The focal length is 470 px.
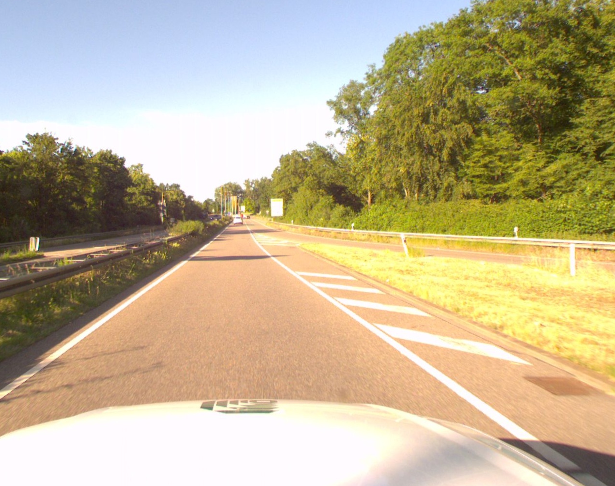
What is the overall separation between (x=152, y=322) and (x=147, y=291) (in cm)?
317

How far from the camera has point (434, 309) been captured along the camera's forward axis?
27.7 feet

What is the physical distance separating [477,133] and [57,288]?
42.1 metres

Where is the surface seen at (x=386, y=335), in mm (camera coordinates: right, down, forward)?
(973, 1201, 6539)

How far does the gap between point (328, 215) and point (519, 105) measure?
943 inches

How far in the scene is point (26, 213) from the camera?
52367mm

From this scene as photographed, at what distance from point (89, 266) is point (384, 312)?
7.31 m

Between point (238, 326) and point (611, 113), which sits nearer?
point (238, 326)

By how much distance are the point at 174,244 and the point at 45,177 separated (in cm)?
4542

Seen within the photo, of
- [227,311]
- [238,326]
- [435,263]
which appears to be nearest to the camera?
[238,326]

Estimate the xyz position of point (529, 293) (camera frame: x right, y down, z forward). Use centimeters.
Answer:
(488, 111, 1167)

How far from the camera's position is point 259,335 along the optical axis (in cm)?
646

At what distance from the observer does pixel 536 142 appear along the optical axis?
4477cm

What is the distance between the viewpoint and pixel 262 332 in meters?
6.57

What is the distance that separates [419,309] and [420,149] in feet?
116

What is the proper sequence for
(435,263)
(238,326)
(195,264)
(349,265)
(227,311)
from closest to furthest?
(238,326)
(227,311)
(349,265)
(195,264)
(435,263)

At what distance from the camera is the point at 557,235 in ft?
79.1

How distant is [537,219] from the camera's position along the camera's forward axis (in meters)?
26.1

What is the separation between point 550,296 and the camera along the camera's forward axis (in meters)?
11.9

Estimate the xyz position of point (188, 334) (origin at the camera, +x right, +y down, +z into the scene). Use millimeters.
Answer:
(-1675, 1239, 6359)

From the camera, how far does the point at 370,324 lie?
7.22 meters

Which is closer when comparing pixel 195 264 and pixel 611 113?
pixel 195 264

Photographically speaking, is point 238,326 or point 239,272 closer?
point 238,326
